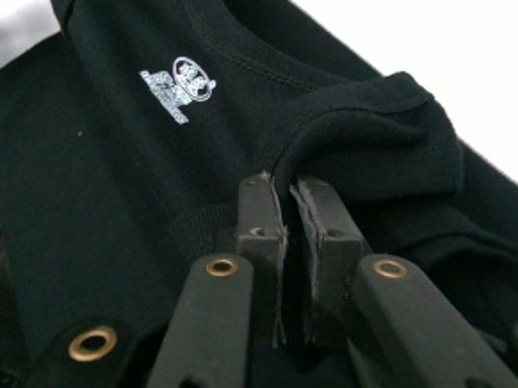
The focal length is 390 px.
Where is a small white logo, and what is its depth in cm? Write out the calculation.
Position in the image: (182, 89)
Edge pixels: (160, 100), (198, 67)
Size in pixels = √((198 − 160)² + (100 − 67)²) = 50 px
Actual size ≈ 1.9 cm
Distance = focal length × actual size / size in pixels = 390 × 1.9 / 50 = 14.8 cm
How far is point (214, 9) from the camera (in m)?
0.155
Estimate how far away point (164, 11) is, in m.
0.167
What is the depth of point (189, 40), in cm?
15.7
